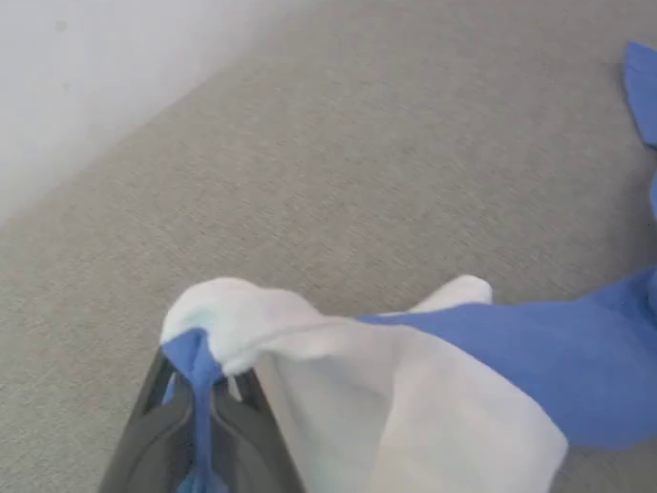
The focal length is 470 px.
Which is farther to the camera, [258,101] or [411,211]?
[258,101]

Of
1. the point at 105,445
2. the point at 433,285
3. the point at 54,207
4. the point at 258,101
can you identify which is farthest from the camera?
the point at 258,101

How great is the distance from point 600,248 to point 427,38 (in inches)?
8.69

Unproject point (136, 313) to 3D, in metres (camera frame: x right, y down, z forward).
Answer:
(-0.108, 0.038, 0.250)

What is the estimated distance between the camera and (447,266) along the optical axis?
0.272 meters

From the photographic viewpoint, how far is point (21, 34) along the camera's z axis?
1.134ft

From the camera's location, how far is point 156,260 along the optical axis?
10.75 inches

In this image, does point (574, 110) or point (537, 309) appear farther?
point (574, 110)

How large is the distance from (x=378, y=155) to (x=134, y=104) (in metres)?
0.293

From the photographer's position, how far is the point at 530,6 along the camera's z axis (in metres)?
0.440

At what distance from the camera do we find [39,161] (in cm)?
41.8

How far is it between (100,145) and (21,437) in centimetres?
34.3

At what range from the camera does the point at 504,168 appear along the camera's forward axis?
0.317 meters

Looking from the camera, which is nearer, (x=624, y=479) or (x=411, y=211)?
(x=624, y=479)

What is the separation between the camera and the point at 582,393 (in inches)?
8.01

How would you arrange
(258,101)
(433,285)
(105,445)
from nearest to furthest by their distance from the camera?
1. (105,445)
2. (433,285)
3. (258,101)

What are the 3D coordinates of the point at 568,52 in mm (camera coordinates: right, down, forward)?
(172, -142, 393)

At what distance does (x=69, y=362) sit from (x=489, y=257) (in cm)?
23.5

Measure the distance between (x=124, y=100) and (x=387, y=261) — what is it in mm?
345

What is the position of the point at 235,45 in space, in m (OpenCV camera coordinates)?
(-0.107, -0.233, 0.546)

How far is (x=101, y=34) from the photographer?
15.94 inches

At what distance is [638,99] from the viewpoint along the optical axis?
1.151 feet

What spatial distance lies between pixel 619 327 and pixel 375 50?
0.900 ft
